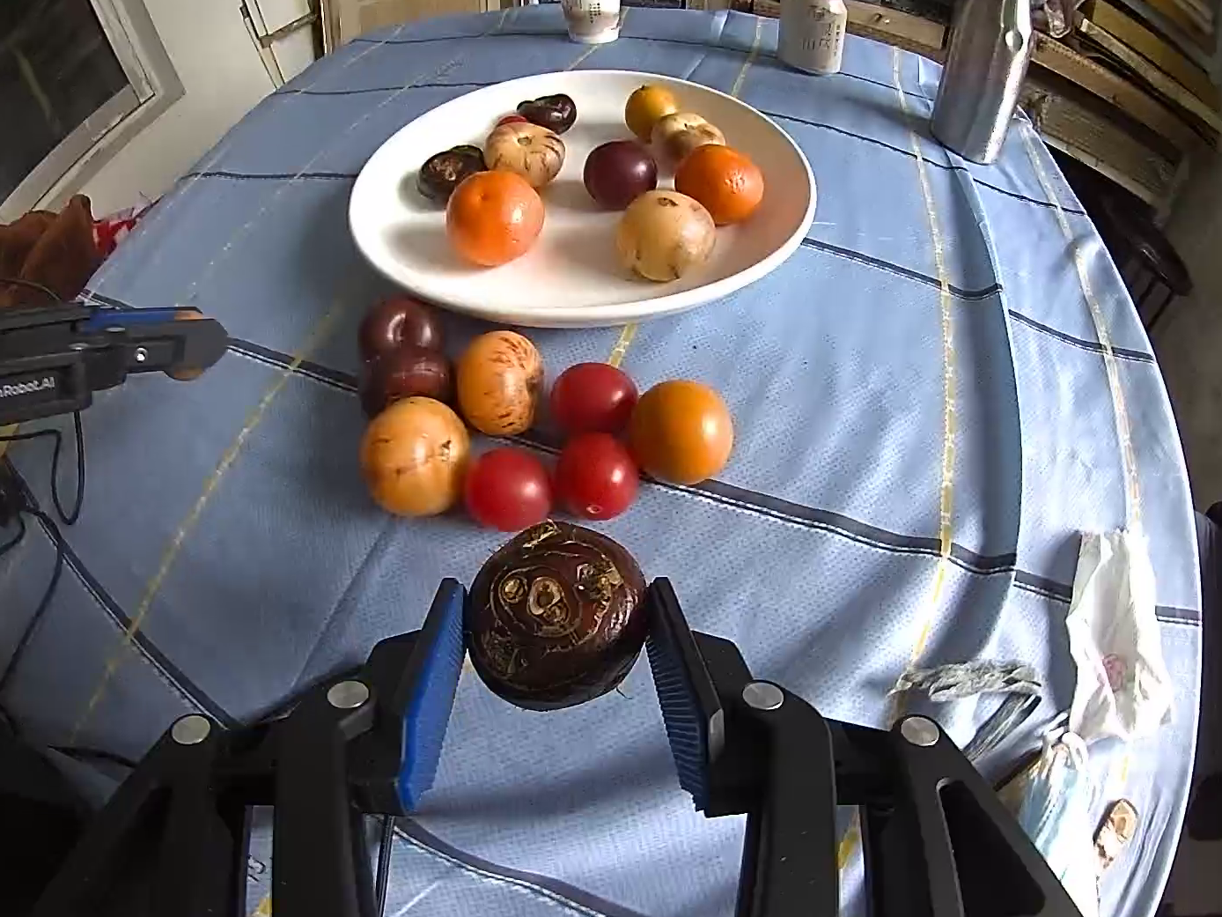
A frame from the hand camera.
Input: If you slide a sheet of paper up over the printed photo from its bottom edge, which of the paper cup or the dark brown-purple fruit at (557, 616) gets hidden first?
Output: the dark brown-purple fruit
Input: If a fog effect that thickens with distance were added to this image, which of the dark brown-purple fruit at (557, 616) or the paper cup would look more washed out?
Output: the paper cup
